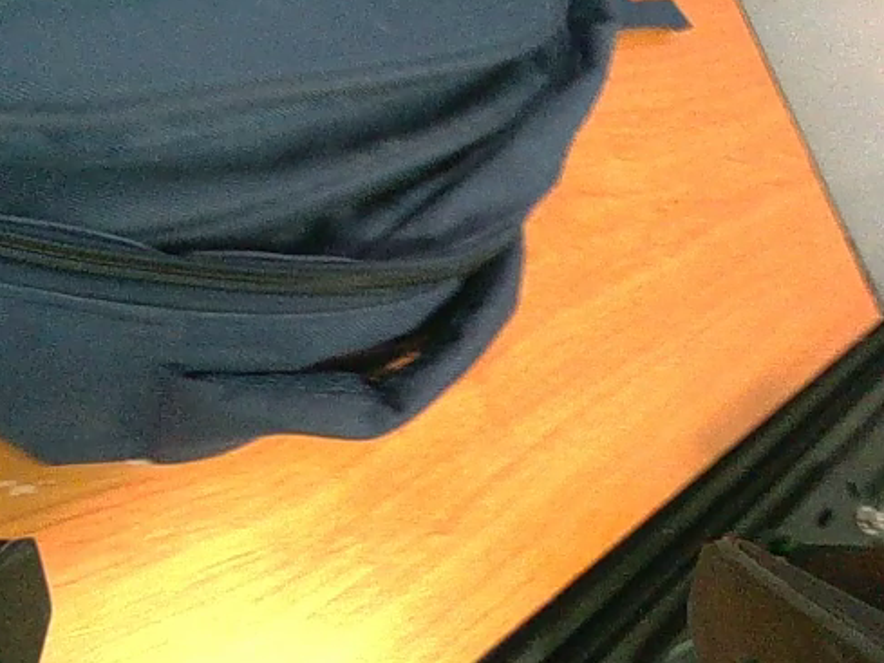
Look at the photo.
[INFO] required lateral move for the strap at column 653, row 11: right
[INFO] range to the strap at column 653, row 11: 413mm
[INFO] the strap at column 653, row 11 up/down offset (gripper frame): up 69mm
